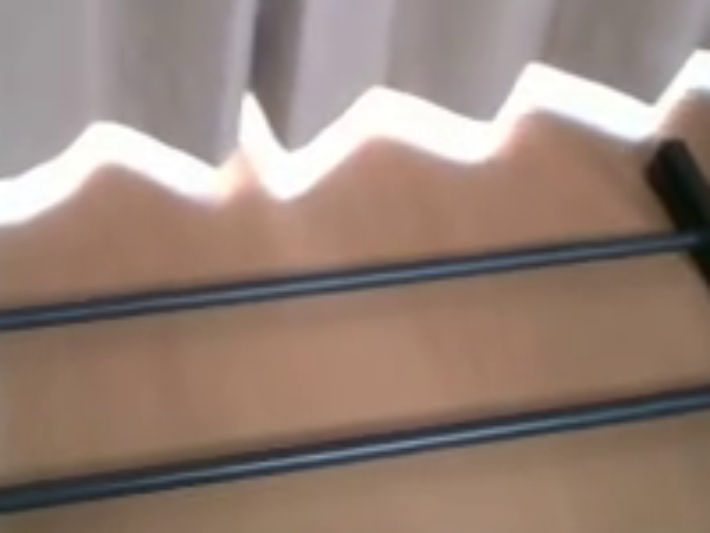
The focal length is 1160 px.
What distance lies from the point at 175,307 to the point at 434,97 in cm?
34.0

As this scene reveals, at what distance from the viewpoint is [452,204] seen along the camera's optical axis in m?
1.130

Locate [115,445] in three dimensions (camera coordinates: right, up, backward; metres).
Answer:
(-0.189, -0.138, -0.919)

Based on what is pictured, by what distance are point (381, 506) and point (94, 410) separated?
23.9cm

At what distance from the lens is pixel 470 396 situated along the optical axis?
989mm

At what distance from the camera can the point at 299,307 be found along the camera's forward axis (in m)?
1.030

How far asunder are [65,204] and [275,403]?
0.946 ft

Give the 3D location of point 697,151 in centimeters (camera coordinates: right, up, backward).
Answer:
(35.0, 12.2, -122.2)

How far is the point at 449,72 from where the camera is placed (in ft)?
3.674

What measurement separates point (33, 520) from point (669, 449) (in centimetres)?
50.4

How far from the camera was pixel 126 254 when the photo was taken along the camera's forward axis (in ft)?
3.424

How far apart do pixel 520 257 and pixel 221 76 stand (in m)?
0.318

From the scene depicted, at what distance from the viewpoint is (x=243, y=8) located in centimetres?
96.5

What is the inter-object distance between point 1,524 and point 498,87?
0.604m

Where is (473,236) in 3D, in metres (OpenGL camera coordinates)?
(0.108, 0.031, -1.109)

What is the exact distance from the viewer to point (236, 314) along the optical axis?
1.016 metres

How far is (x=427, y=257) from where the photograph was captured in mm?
1086

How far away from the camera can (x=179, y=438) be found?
931mm
